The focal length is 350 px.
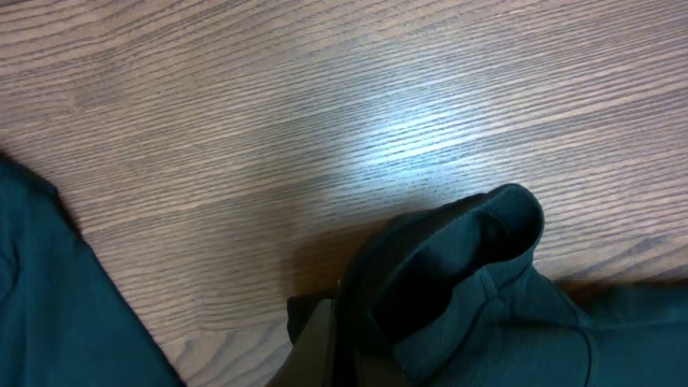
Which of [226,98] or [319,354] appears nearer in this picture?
[319,354]

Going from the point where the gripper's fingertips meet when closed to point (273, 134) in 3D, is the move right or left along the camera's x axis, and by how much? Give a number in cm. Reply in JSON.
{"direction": "left", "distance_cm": 4.8}

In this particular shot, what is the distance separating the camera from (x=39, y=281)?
0.236 metres

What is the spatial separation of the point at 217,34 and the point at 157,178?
0.108 meters

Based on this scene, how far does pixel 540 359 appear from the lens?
220 millimetres

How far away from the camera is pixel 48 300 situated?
0.237 m

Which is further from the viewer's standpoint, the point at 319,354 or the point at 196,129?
the point at 196,129

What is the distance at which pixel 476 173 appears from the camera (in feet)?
0.782

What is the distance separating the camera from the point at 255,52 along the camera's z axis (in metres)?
0.239

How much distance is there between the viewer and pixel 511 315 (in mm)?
233

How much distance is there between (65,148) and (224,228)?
0.125m

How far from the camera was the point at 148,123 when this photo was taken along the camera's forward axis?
240 mm

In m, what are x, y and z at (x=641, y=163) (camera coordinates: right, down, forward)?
(0.203, -0.021, 0.237)

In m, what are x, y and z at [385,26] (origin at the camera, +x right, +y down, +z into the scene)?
(0.027, -0.115, 0.237)

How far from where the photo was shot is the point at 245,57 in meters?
0.239

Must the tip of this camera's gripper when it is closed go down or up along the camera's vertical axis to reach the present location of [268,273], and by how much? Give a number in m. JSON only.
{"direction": "down", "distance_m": 0.021}

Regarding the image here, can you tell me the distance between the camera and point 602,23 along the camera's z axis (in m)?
0.235

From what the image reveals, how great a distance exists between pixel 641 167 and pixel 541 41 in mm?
110

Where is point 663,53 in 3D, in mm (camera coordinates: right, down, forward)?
(216, -96, 235)

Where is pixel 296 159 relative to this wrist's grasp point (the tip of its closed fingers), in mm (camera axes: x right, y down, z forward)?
(-33, -57, 144)

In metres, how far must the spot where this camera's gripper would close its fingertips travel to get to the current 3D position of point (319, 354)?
0.031

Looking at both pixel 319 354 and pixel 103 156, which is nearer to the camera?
pixel 319 354

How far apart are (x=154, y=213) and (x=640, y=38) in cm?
35.4

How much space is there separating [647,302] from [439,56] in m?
0.219

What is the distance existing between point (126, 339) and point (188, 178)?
12.0 centimetres
